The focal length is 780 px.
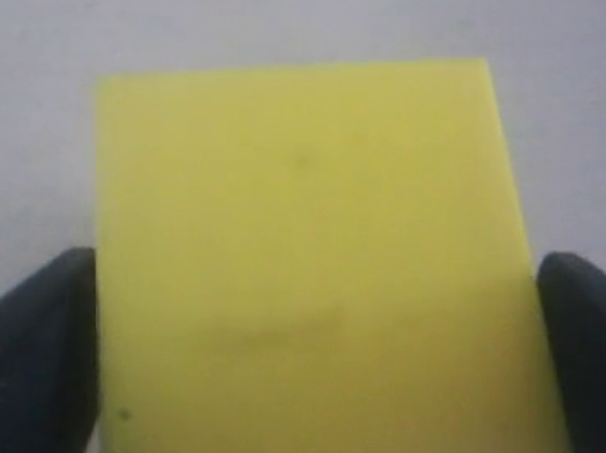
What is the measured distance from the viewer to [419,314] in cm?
10.9

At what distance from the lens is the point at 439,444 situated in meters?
0.105

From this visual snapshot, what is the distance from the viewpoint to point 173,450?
102 mm

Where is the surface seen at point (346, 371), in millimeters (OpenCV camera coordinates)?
(6, 19, 106)

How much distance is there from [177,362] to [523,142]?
11.7 centimetres

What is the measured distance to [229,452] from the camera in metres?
0.103

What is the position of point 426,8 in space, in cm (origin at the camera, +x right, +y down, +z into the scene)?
(3.1, -5.4, 19.0)

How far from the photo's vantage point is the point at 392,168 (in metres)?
0.113

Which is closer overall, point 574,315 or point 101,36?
point 574,315

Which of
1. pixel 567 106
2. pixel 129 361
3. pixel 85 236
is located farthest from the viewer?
pixel 567 106

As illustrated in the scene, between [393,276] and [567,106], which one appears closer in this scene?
[393,276]

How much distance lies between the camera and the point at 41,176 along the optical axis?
16.8 cm

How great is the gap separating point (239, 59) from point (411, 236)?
85 millimetres

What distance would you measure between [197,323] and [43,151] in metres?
0.081

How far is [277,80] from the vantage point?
11.4cm

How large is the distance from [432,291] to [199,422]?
3.5 cm

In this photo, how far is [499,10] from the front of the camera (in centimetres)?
19.4

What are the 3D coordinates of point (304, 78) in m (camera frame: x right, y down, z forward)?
(0.000, -0.022, 0.115)

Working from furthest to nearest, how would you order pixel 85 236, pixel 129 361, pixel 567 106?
pixel 567 106 → pixel 85 236 → pixel 129 361

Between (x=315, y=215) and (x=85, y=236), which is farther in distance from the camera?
(x=85, y=236)

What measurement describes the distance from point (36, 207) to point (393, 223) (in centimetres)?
8.8

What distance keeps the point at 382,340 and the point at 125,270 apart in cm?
3.6

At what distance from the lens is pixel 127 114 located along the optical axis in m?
0.111
